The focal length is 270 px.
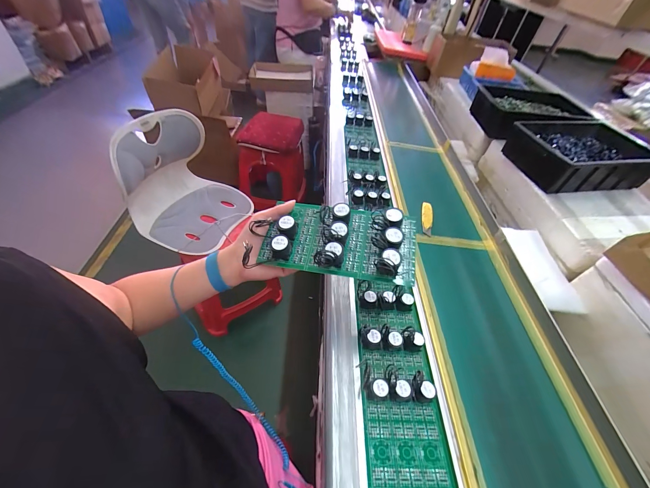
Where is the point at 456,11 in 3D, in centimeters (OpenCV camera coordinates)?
(54.2, -95.6, 112.3)

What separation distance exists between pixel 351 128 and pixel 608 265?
73.1 cm

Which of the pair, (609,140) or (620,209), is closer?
(620,209)

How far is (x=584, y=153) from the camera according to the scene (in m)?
0.656

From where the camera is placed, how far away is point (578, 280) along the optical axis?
53.4cm

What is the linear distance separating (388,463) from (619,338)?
0.450 meters

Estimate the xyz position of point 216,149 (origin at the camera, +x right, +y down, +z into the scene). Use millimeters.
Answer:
(-604, -524, 1520)

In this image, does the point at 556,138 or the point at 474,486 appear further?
the point at 556,138

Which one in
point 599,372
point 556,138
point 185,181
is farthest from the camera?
point 185,181

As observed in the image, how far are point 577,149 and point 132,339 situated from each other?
94.5 cm

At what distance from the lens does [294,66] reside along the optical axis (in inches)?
79.83

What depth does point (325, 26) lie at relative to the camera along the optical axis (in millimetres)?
2193

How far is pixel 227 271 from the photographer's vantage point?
36.6 cm

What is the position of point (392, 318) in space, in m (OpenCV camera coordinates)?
(0.114, 0.125, 0.457)

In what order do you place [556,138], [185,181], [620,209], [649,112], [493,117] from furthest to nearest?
[649,112]
[185,181]
[493,117]
[556,138]
[620,209]

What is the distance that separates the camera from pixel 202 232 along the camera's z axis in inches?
37.49

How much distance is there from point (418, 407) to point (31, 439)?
1.255 ft

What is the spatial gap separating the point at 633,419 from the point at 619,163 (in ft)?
1.639

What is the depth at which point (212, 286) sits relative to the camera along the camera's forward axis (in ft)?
1.254

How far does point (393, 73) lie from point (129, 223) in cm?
153.5

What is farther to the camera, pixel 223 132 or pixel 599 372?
pixel 223 132

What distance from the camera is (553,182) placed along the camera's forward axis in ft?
1.995

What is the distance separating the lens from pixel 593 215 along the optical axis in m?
0.586
